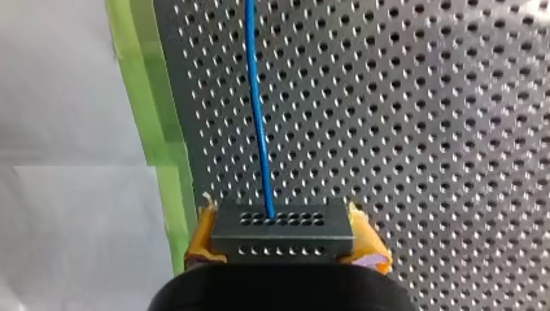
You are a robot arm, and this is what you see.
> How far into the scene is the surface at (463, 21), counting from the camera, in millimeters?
316 mm.
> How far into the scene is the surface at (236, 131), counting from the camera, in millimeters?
392 mm.
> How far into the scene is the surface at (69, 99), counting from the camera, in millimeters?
425 mm.
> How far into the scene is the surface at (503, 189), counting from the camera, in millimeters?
355 mm.
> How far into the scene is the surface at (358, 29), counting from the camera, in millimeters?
336 mm.
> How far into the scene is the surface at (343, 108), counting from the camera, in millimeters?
360 mm.
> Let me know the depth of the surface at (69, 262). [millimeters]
529 mm.
